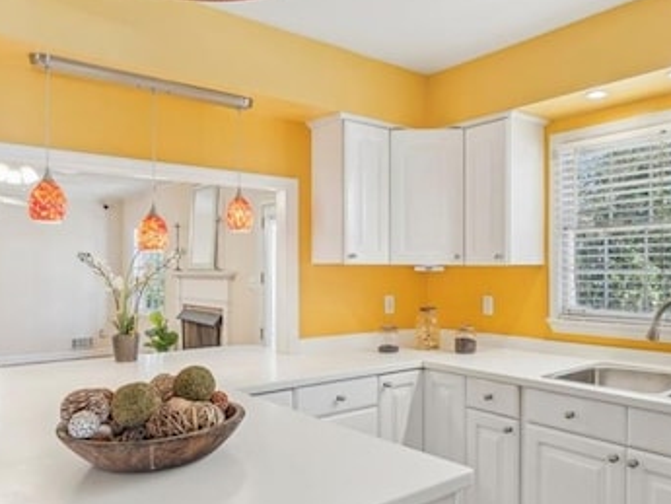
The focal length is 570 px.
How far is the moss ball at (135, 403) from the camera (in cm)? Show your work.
Edges: (110, 404), (161, 404)
True span ≈ 11.1 cm
Span in the image = 161 - 110 = 51 px
Distance = focal length * true span / span in the image = 570 * 11.1 / 51 = 124.1 cm
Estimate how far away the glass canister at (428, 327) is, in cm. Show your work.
Edges: (427, 305), (427, 349)
True span ≈ 28.2 cm
Span in the image = 349 - 305 = 44 px
Distance = focal length * true span / span in the image = 570 * 28.2 / 44 = 365.3 cm
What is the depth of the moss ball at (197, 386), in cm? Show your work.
Edges: (172, 383), (216, 383)
True span ≈ 10.8 cm
Span in the image = 216 - 172 = 44 px
Distance = focal length * true span / span in the image = 570 * 10.8 / 44 = 139.9 cm
